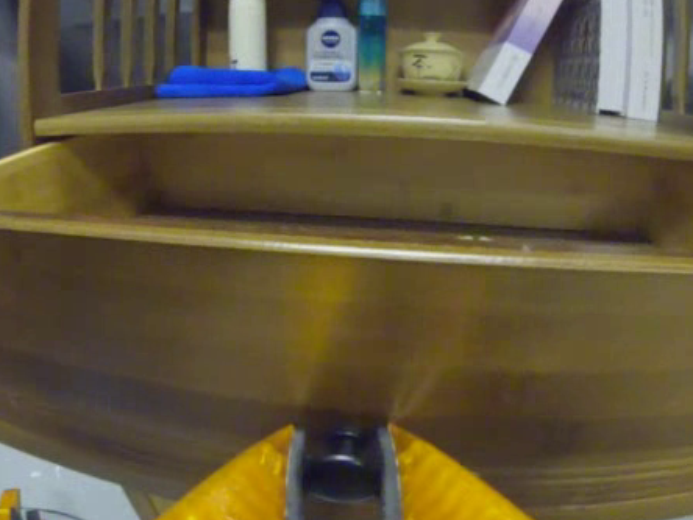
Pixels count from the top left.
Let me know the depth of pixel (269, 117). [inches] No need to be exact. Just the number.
11

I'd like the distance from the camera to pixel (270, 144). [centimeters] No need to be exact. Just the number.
40

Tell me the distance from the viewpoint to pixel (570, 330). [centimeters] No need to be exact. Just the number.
12

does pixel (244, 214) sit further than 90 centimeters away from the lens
no

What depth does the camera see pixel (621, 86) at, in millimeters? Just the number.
412

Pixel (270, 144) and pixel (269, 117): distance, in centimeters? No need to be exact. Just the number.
12

